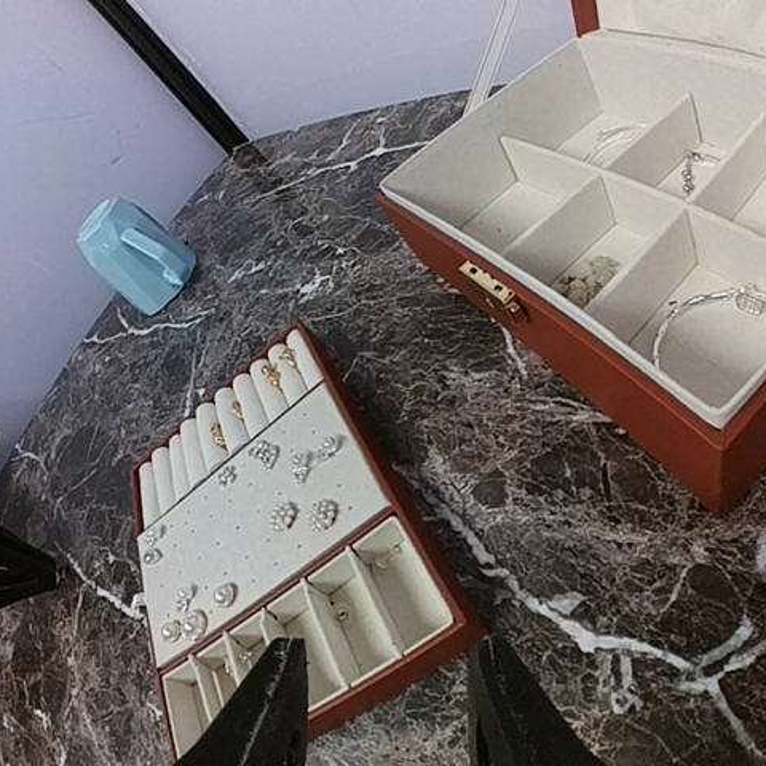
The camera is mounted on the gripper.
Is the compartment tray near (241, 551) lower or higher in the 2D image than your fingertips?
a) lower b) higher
b)
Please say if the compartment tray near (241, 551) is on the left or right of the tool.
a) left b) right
a)
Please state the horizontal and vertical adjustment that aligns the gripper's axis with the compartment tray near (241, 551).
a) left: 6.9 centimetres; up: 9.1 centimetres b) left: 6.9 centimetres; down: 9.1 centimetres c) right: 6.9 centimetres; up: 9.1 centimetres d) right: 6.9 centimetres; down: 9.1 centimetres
b)
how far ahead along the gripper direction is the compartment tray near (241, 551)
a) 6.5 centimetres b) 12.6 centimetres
b)
